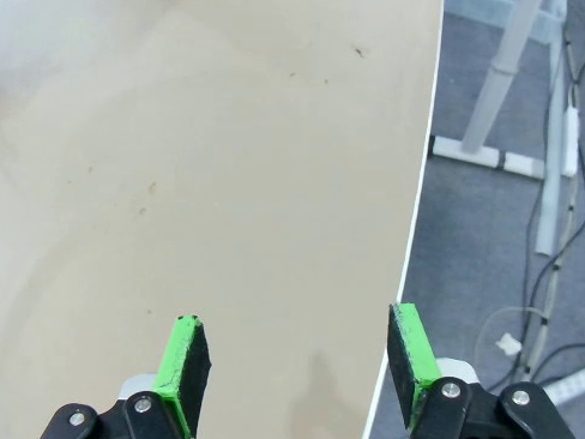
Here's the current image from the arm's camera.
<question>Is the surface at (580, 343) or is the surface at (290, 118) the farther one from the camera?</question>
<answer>the surface at (580, 343)</answer>
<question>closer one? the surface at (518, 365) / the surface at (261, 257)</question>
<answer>the surface at (261, 257)</answer>
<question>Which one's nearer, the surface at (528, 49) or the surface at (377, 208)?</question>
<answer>the surface at (377, 208)</answer>
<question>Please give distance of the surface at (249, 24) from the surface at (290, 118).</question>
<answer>0.130 metres</answer>
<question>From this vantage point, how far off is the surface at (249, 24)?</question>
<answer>0.420 metres</answer>
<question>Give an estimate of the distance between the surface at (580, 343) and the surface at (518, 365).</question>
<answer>0.214 metres</answer>
